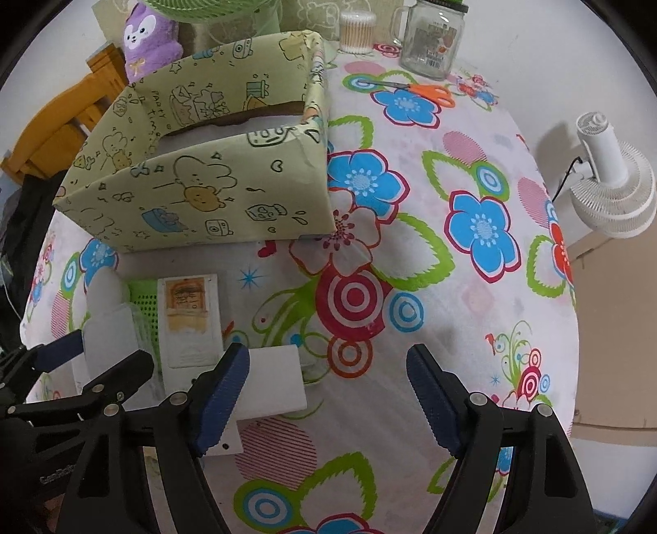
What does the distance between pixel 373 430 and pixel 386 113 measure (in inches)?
11.45

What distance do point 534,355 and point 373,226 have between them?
17.6 centimetres

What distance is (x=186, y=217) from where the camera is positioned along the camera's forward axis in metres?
0.133

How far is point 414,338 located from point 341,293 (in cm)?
5.9

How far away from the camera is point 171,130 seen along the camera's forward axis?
201 mm

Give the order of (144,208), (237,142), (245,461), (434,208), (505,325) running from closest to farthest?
(237,142), (144,208), (245,461), (505,325), (434,208)

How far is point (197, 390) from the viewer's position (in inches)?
2.92

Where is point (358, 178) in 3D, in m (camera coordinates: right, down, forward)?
(0.027, -0.085, 0.197)

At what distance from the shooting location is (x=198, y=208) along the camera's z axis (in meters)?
0.125

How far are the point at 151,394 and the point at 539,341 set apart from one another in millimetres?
296

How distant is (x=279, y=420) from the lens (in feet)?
0.481

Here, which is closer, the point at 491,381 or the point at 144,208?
the point at 144,208

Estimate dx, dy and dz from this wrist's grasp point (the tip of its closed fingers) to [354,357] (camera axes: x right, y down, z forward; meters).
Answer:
(0.017, 0.013, 0.029)

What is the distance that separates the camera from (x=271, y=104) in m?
0.196

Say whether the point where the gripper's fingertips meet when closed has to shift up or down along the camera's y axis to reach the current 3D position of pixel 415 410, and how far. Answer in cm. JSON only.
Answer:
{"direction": "down", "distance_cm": 5.0}

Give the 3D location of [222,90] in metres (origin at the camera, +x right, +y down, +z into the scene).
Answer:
(-0.097, -0.178, 0.171)

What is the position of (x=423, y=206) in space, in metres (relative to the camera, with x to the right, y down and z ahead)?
(0.079, -0.061, 0.189)

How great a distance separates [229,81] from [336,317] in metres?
0.226

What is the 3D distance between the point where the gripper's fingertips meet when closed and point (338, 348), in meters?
0.032

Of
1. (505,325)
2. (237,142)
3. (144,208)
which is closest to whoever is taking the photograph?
(237,142)

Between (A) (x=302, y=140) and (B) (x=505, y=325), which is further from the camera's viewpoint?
(B) (x=505, y=325)

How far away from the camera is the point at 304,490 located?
0.131 metres

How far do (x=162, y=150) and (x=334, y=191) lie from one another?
197 mm

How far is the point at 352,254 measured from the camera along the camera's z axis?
0.178m

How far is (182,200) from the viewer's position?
11.7 centimetres

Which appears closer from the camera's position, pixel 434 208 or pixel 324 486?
pixel 324 486

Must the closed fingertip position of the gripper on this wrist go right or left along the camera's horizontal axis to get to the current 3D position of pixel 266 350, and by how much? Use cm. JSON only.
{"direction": "left", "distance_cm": 3.4}
